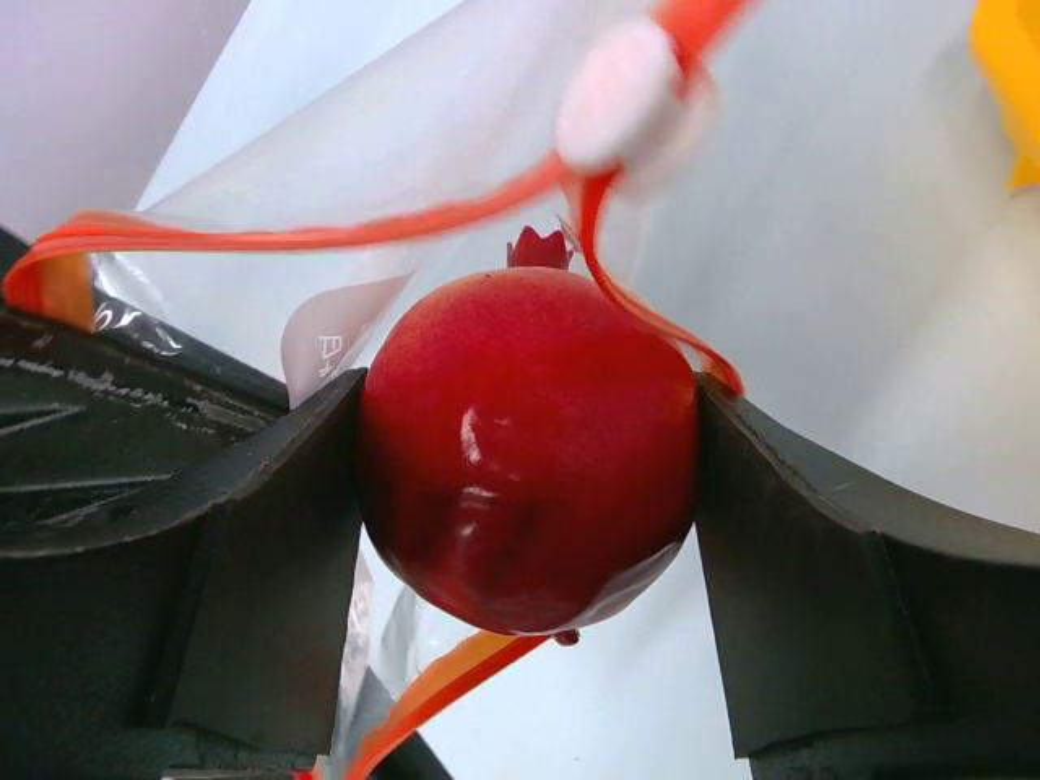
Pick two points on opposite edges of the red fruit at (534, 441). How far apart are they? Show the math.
Physical size ≈ 6.9 cm
Edges: (398, 577), (649, 327)
Size in pixels = √((649 - 398)² + (577 - 327)²) = 354 px
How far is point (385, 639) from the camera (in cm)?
33.5
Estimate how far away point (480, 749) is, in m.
0.294
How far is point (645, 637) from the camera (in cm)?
27.4
